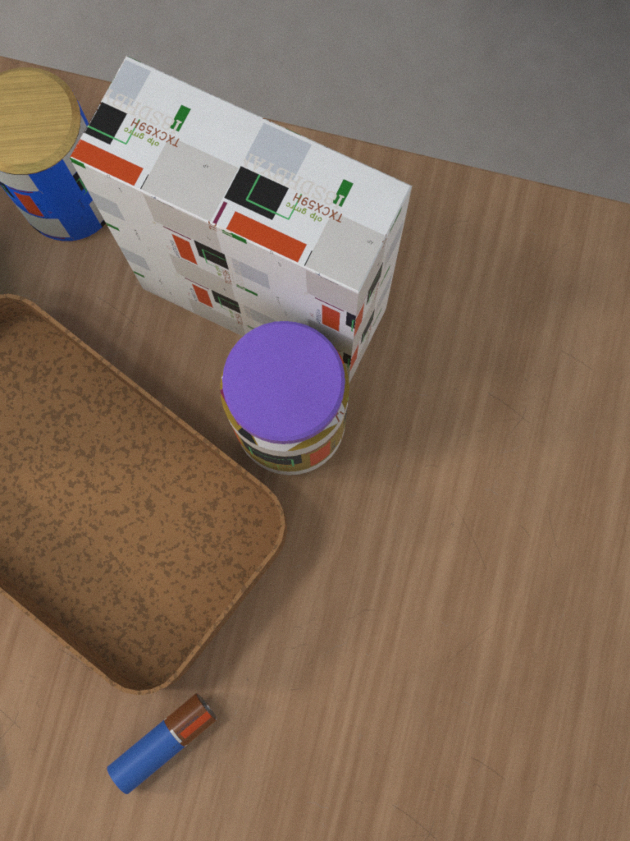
Camera distance of the can at pixel (44, 153)? Round it.
About 61 cm
What's the distance from my viewpoint to the jar at pixel (286, 397)? Round it.
About 57 cm
does the camera sit more than 30 cm from the box at pixel (240, 211)
Yes
Which is further into the scene, the point at (34, 43) or the battery at pixel (161, 743)?
The point at (34, 43)
what depth is the point at (186, 563) at
Round it.
About 68 cm
Could you estimate how far the point at (472, 695) is from the camera? Round it.
About 67 cm
